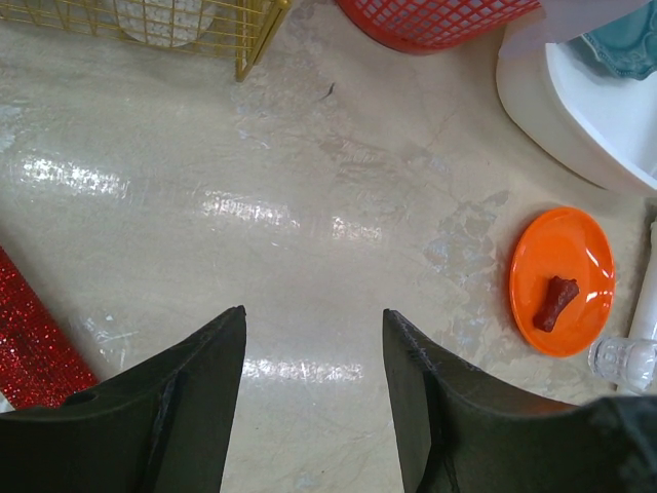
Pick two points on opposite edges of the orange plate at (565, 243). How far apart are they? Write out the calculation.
True span ≈ 15.0 cm
Edge pixels: (562, 209), (562, 356)
Span in pixels = 356 − 209 = 147 px
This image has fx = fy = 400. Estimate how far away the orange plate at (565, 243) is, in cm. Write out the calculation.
Depth = focal length × true span / span in pixels = 400 × 15.0 / 147 = 40.8 cm
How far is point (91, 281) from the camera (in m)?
0.255
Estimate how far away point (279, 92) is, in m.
0.304
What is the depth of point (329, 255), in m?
0.320
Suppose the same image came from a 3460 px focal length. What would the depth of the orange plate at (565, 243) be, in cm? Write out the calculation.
Depth = focal length × true span / span in pixels = 3460 × 15.0 / 147 = 353.1 cm
